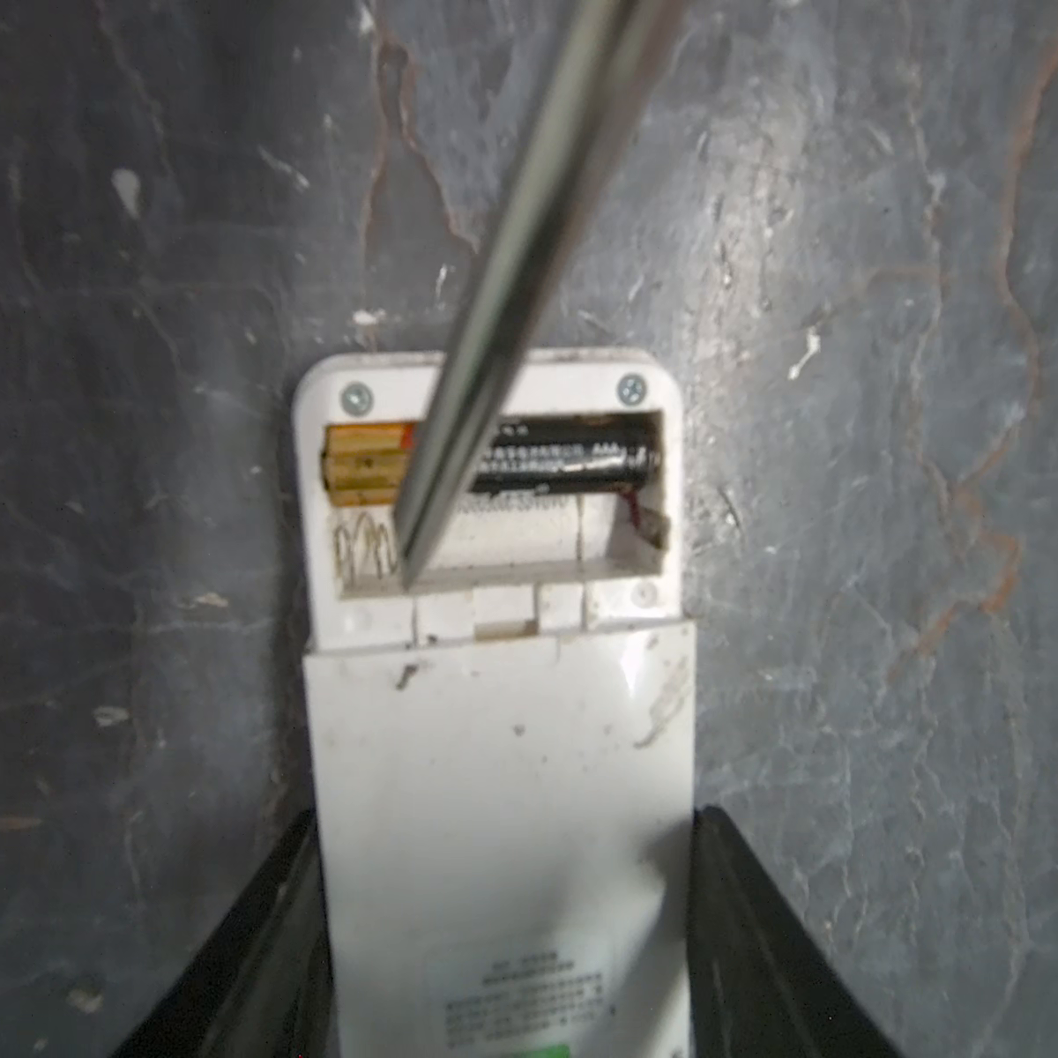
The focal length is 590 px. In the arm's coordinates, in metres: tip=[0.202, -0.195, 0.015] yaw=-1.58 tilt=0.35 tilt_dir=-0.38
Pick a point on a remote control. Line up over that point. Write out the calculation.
Remote control: at (496, 778)
Spot straight below the gripper: (505, 853)
Error right in the picture ≈ -0.002 m
Error up in the picture ≈ 0.018 m
Picture right, in the arm's axes = (cos(yaw), sin(yaw)) = (cos(-1.58), sin(-1.58)) = (-0.009, -1.000)
Picture up, in the arm's axes = (-sin(yaw), cos(yaw)) = (1.000, -0.009)
Move = error right · picture right + error up · picture up = -0.002 · (-0.009, -1.000) + 0.018 · (1.000, -0.009) = (0.018, 0.002) m
Goal = tip + move = (0.202, -0.195) + (0.018, 0.002) = (0.220, -0.193) m
Distance to move = √(0.018² + 0.002²) = 0.018 m
Lined up already (within 0.02 m)? 0.018 < 0.02, so yes
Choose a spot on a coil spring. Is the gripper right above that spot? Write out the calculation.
Coil spring: at (364, 549)
Spot straight below the gripper: (505, 853)
Error right in the picture ≈ -0.019 m
Error up in the picture ≈ 0.048 m
Picture right, in the arm's axes = (cos(yaw), sin(yaw)) = (cos(-1.58), sin(-1.58)) = (-0.009, -1.000)
Picture up, in the arm's axes = (-sin(yaw), cos(yaw)) = (1.000, -0.009)
Move = error right · picture right + error up · picture up = -0.019 · (-0.009, -1.000) + 0.048 · (1.000, -0.009) = (0.048, 0.019) m
Goal = tip + move = (0.202, -0.195) + (0.048, 0.019) = (0.250, -0.176) m
Distance to move = √(0.048² + 0.019²) = 0.052 m
Lined up (within 0.02 m)? 0.052 ≥ 0.02, so no
